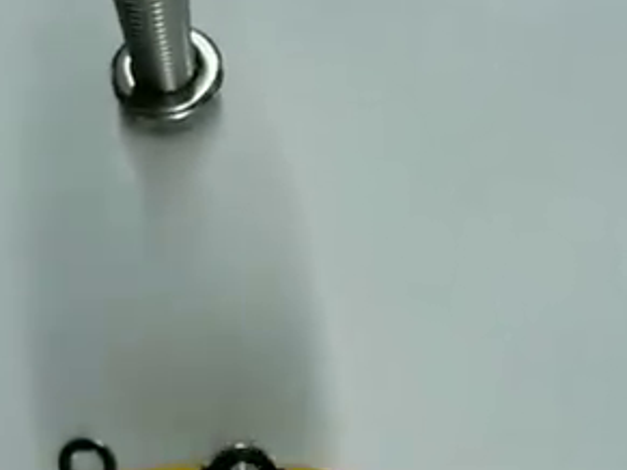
<question>What's the depth of the point at [128, 283] in this frame?</question>
<answer>Roughly 12.9 centimetres.</answer>
<question>closer to camera: the point at [89, 423] or the point at [539, 261]?</question>
<answer>The point at [89, 423].</answer>
<question>What's nearer the camera in this picture, the point at [85, 106] or the point at [597, 227]?</question>
<answer>The point at [85, 106].</answer>
